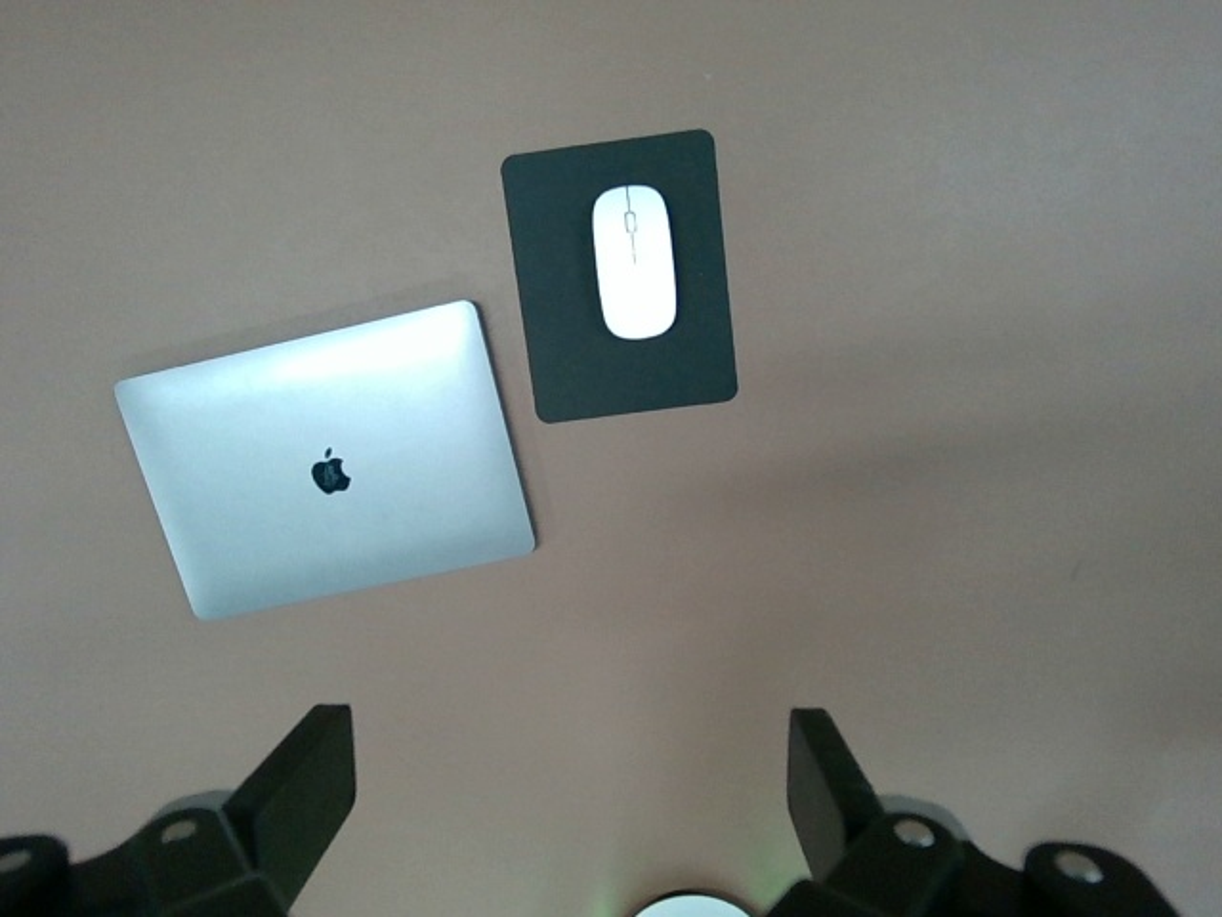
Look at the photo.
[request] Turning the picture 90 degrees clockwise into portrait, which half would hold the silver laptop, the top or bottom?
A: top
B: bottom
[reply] A: top
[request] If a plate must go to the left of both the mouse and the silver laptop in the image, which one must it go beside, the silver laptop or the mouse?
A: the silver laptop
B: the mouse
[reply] A: the silver laptop
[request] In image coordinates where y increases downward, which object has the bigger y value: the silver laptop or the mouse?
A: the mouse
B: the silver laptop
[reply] B: the silver laptop
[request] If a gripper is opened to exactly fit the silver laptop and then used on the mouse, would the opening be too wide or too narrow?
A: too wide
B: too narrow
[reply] A: too wide
